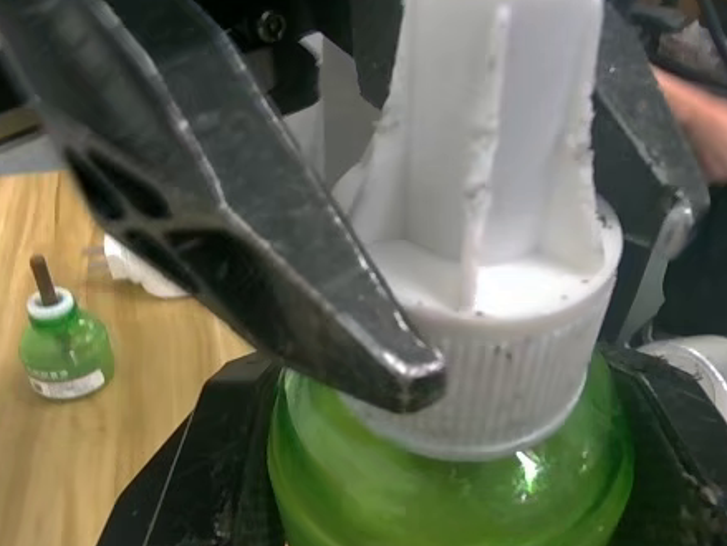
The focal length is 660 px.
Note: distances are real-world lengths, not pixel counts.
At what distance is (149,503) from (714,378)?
29.8 centimetres

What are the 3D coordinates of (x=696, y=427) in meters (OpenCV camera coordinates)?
(0.034, 0.016, 0.065)

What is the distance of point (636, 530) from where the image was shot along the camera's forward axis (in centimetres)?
6.7

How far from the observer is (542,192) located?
5.5 cm

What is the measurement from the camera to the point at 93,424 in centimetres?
32.9

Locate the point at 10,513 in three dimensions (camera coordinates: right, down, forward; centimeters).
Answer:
(-15.7, 10.7, 28.3)

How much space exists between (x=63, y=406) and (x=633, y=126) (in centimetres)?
34.0

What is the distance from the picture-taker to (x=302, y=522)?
0.212ft

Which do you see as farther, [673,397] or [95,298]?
[95,298]

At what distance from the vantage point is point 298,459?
2.57 inches

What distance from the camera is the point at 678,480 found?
62 millimetres

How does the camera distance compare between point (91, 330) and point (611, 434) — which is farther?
point (91, 330)

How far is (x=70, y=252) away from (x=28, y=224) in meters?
0.06

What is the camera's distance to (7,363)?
0.36 meters

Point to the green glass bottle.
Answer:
(449,518)

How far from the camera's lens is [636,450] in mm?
68
